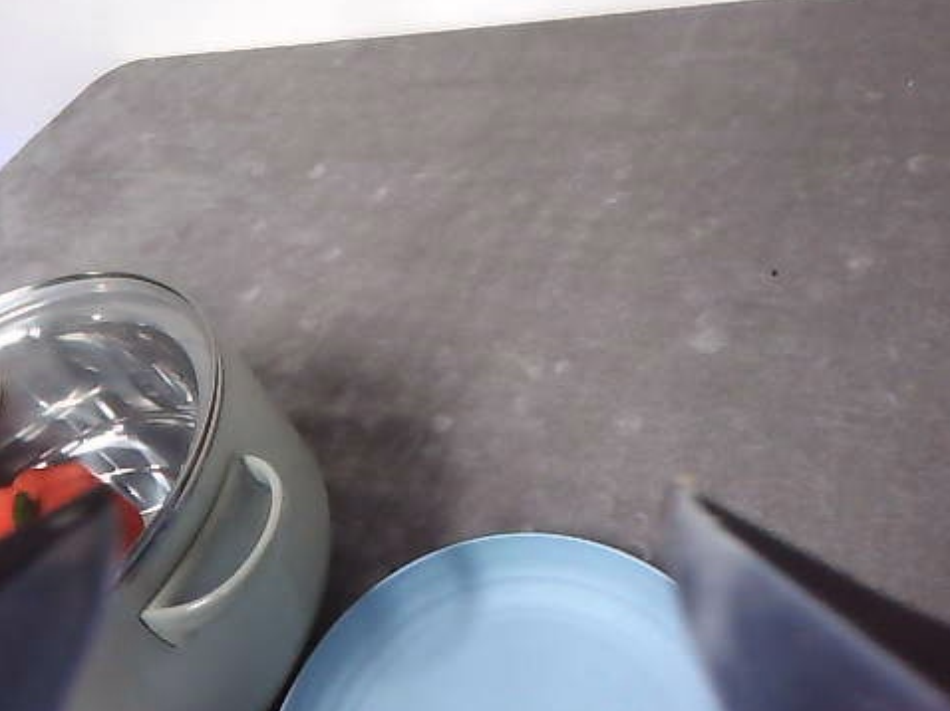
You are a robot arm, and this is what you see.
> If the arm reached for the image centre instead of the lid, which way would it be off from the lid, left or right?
right
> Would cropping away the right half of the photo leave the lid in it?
yes
